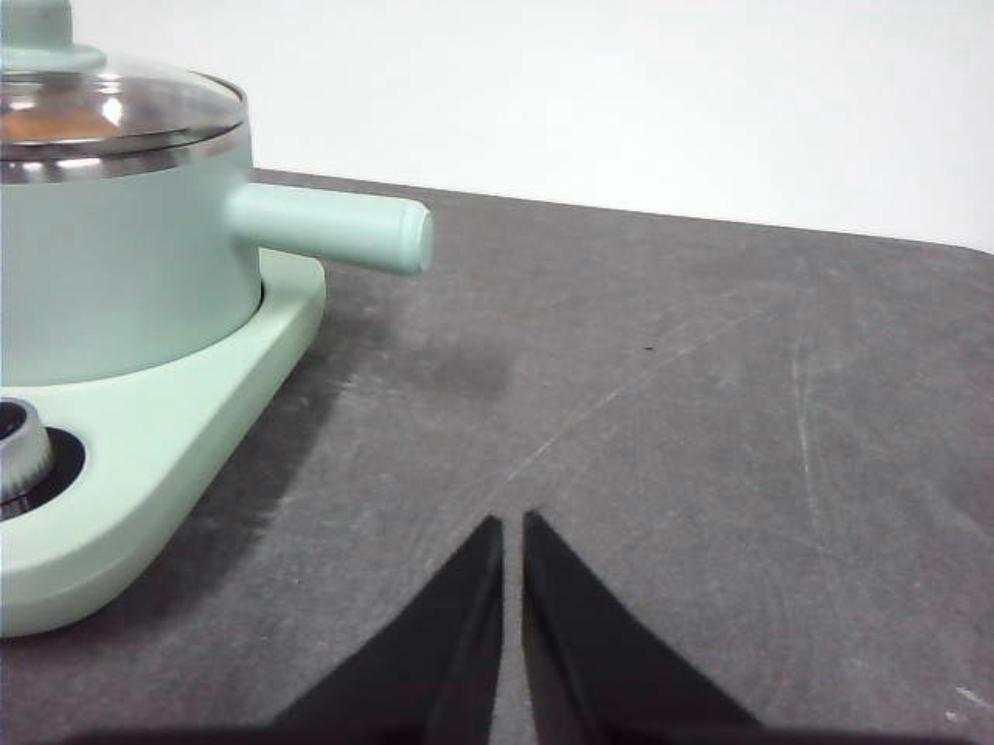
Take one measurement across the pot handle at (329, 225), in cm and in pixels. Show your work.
Actual span ≈ 2.9 cm
Opposite edges: (326, 258), (334, 191)
Span in the image = √((334 - 326)² + (258 - 191)²) = 67 px
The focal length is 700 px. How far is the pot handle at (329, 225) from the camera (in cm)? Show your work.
Depth = focal length × actual span / span in the image = 700 × 2.9 / 67 = 30.3 cm
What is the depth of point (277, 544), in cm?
28.8
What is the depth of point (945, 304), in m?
0.569
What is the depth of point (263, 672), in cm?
23.8
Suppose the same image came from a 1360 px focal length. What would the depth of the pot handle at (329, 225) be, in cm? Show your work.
Depth = focal length × actual span / span in the image = 1360 × 2.9 / 67 = 58.9 cm
